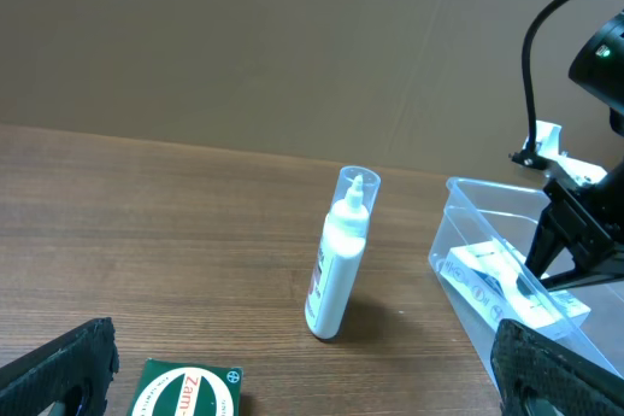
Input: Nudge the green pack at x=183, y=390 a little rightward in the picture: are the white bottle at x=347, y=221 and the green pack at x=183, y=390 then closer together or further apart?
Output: closer together
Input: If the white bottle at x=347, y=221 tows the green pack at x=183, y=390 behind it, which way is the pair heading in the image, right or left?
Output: right
